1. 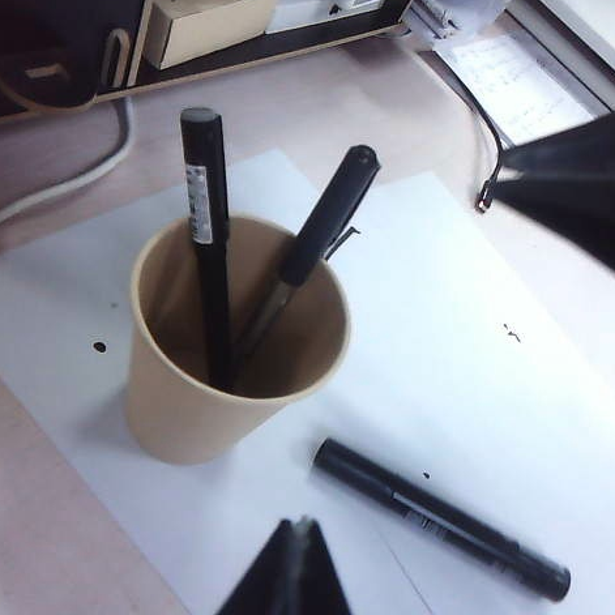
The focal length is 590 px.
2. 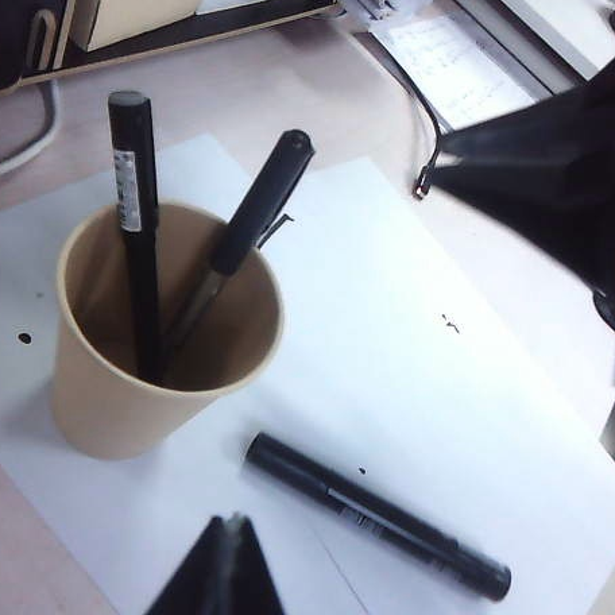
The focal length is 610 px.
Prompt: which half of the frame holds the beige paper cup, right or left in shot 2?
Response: Left.

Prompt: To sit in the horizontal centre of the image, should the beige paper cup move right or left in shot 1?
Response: Right.

